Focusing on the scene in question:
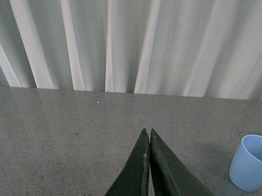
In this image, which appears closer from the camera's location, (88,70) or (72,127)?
(72,127)

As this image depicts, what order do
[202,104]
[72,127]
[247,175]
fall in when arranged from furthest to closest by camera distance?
[202,104], [72,127], [247,175]

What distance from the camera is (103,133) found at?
470mm

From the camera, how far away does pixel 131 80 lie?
65.7 centimetres

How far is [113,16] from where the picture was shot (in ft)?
1.606

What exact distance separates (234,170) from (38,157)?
44.2cm

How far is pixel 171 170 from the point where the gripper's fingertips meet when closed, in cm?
3.7

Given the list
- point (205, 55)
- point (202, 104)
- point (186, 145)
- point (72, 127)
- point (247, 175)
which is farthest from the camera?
point (202, 104)

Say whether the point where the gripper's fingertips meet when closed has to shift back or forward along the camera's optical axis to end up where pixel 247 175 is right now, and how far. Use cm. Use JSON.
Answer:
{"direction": "forward", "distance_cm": 20.8}

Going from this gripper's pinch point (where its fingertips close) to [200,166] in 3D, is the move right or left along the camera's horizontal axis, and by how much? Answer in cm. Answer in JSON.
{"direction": "right", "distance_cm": 15.6}

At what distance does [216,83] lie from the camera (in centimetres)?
64.6

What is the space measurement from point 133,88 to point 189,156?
359mm

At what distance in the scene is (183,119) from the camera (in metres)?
0.535

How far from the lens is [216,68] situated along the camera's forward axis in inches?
23.86

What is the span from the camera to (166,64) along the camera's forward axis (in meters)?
0.606

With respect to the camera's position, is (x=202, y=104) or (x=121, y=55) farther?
(x=202, y=104)

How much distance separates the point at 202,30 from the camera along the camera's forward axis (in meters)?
0.531

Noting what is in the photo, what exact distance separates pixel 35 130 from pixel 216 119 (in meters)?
0.567

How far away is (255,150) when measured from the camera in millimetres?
344

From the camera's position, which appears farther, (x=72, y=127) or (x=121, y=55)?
(x=121, y=55)

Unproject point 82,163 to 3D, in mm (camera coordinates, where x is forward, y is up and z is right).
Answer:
(381, -149, -114)

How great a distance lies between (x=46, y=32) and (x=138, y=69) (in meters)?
0.341

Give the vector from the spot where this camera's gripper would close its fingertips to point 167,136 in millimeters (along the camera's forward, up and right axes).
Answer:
(364, -82, 96)

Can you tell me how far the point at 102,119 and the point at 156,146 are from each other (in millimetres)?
455

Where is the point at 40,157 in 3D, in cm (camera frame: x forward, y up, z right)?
(39.4, -13.8, -22.0)

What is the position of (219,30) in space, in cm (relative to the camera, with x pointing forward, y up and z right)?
(51.4, 22.4, 28.0)

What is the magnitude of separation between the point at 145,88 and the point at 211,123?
0.268 metres
